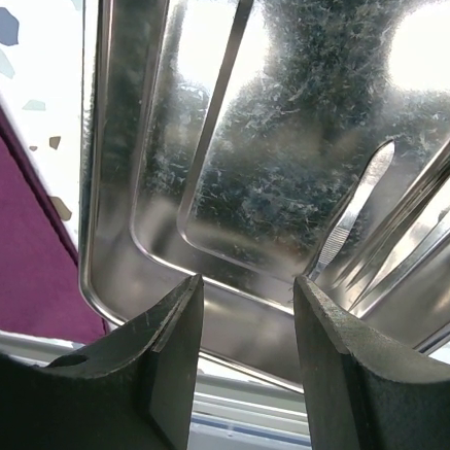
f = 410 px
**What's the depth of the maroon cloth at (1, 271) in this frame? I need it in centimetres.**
Approx. 28.9 centimeters

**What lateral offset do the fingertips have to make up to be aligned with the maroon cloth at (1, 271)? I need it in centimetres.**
17.8 centimeters left

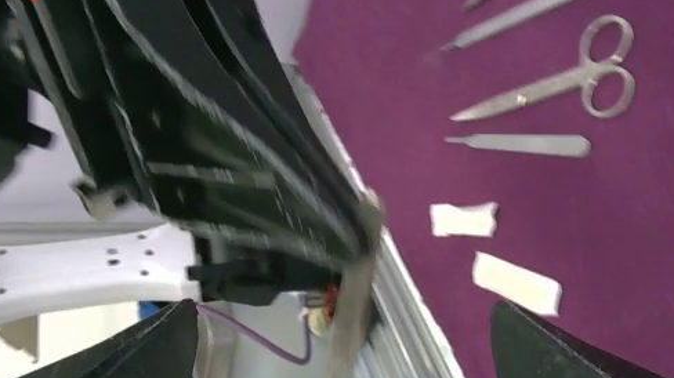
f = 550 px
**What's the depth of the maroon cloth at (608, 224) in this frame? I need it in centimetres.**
Approx. 28.3 centimeters

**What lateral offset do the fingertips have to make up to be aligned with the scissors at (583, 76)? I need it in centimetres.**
13.0 centimeters right

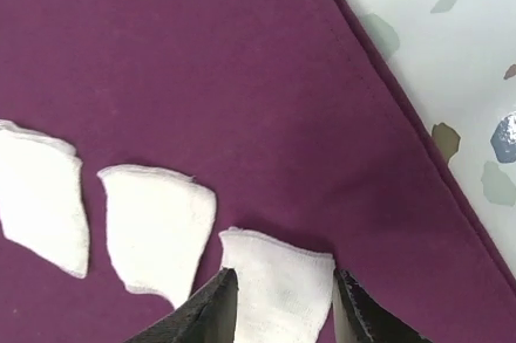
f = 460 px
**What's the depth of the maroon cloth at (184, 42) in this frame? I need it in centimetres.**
Approx. 15.5 centimeters

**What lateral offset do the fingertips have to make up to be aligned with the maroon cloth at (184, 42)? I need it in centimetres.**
3.5 centimeters left

